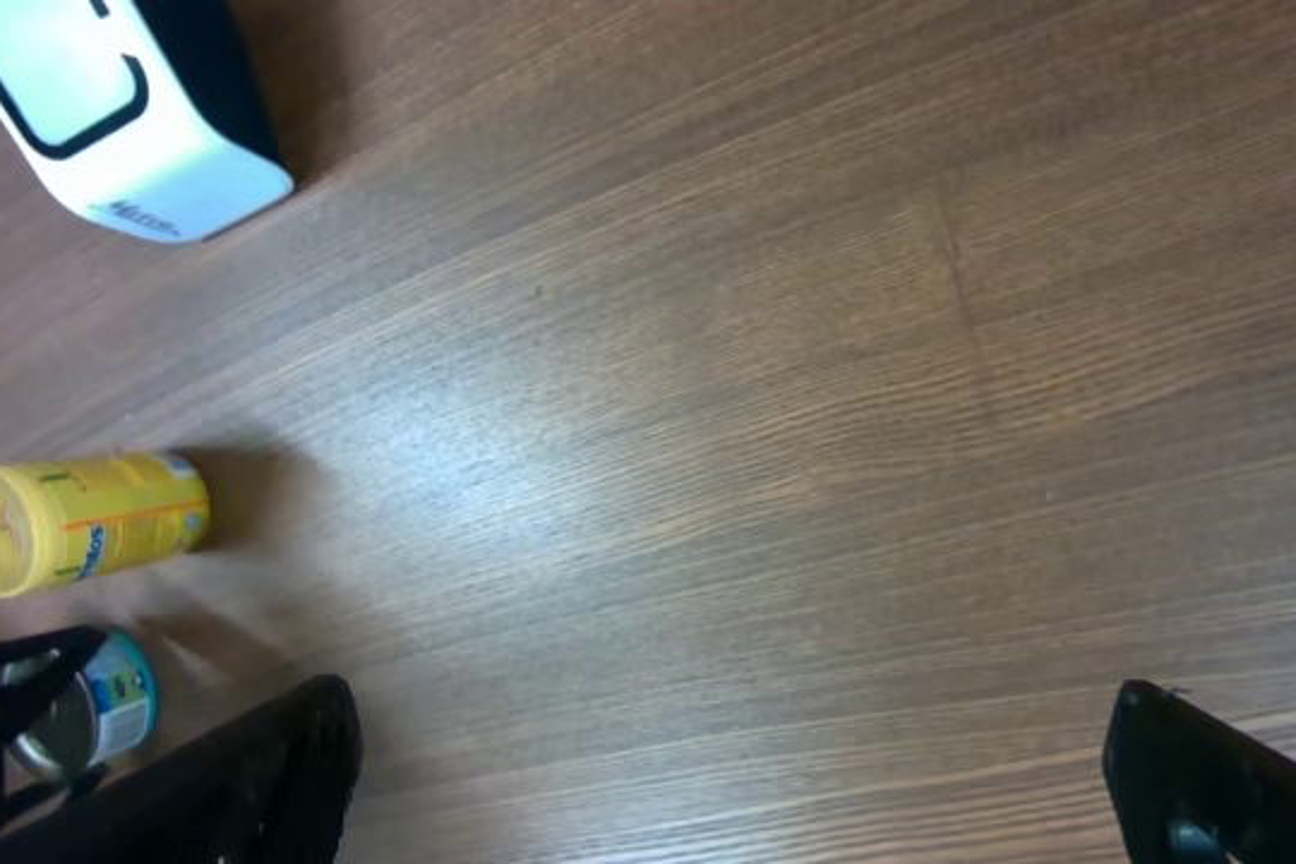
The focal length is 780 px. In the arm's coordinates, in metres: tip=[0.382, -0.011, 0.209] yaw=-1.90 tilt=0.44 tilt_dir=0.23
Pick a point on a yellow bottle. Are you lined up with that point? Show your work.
Yellow bottle: at (75, 519)
Going straight down, the gripper lands at: (872, 485)
Error right in the image ≈ -0.340 m
Error up in the image ≈ -0.020 m
Image right, in the arm's axes = (cos(yaw), sin(yaw)) = (cos(-1.90), sin(-1.90)) = (-0.323, -0.946)
Image up, in the arm's axes = (-sin(yaw), cos(yaw)) = (0.946, -0.323)
Move = error right · image right + error up · image up = -0.340 · (-0.323, -0.946) + (-0.020) · (0.946, -0.323) = (0.091, 0.328) m
New position = tip + move = (0.382, -0.011) + (0.091, 0.328) = (0.473, 0.317) m
Distance to move = √(0.091² + 0.328²) = 0.340 m
Lined up (within 0.02 m)? 0.340 ≥ 0.02, so no
